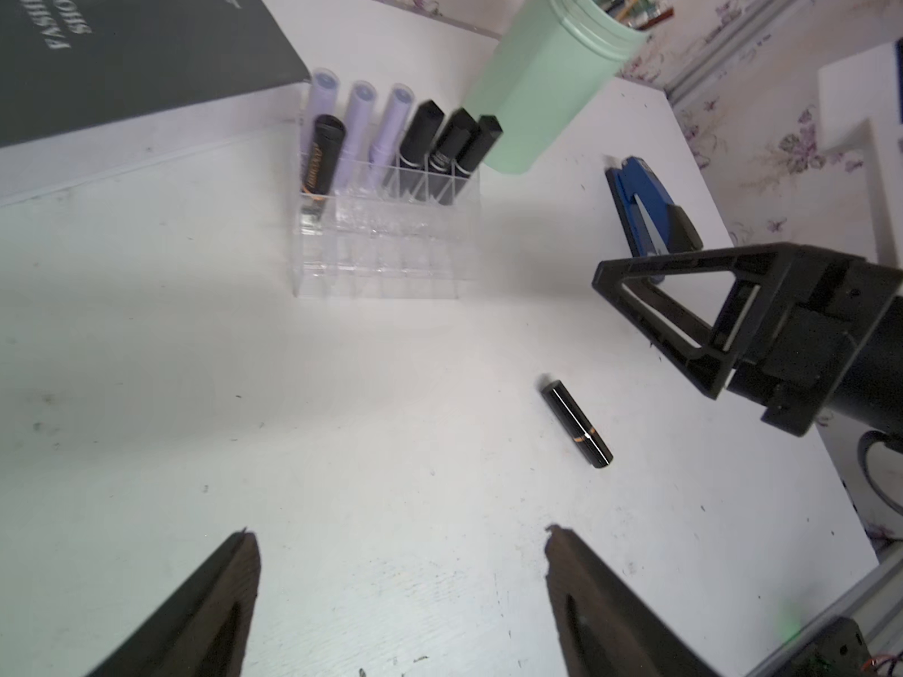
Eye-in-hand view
Q: how far is the organizer at (380, 275) off the gripper centerline, left or right, in inches?
A: 0.8 in to the left
Q: How deep is the organizer at (380, 275) relative to the fingertips, in the gripper's pointing direction, in inches?
A: Approximately 9.6 in
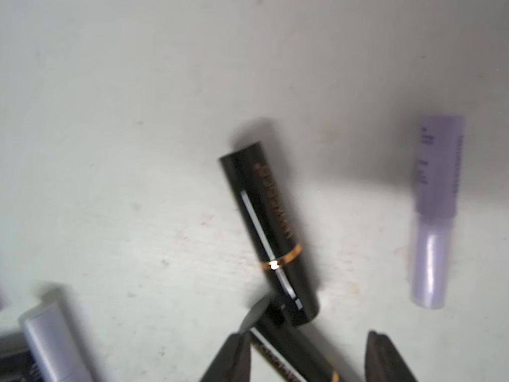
Q: How deep is the gold-banded black lipstick at (307, 381) relative to the fingertips, in the gripper's pointing direction, in inches?
A: Approximately 1.3 in
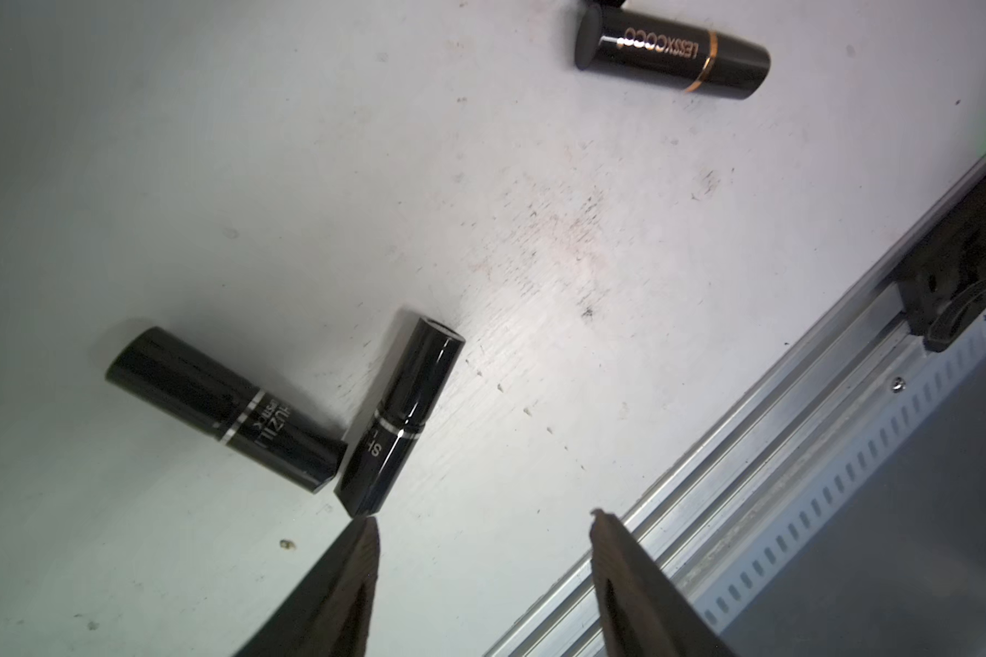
Q: How deep is the black tube at (400, 424) relative to the fingertips, in the gripper's pointing direction, in inches?
A: Approximately 1.8 in
